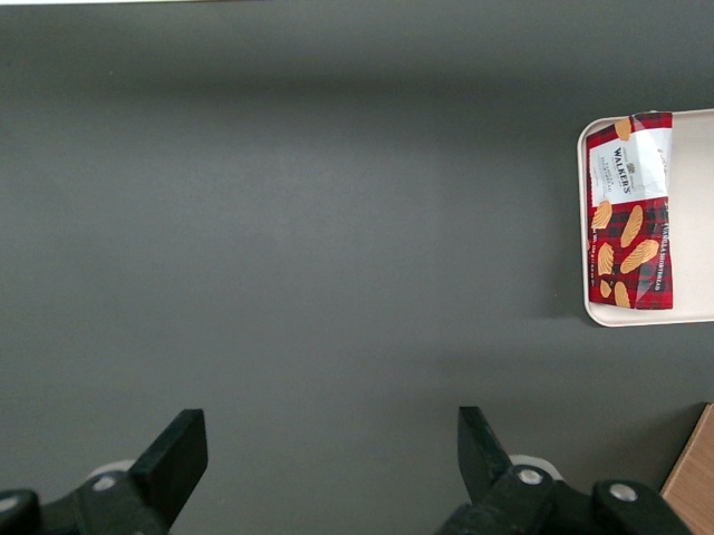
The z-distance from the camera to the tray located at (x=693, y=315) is 55.6 cm.
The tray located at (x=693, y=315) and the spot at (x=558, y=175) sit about 25.2 cm from each other.
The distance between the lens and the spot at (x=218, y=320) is 60.3 cm.
